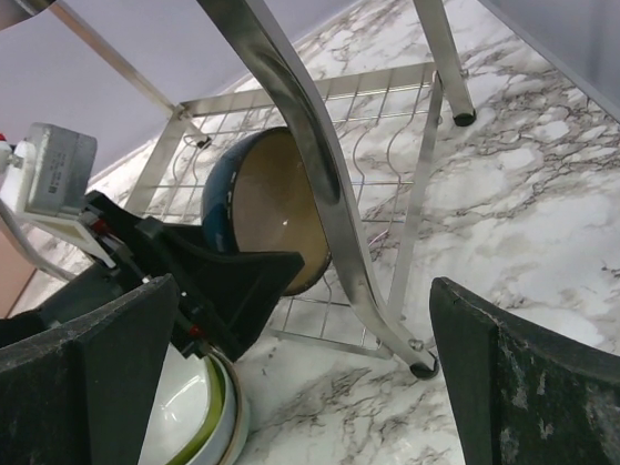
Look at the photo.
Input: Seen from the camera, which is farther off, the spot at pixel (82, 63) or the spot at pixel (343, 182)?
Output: The spot at pixel (82, 63).
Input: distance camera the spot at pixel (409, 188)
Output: About 452 mm.
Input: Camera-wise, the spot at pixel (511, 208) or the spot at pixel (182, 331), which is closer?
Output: The spot at pixel (182, 331).
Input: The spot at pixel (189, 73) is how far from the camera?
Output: About 683 mm.
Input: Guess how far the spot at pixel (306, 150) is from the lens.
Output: About 200 mm.
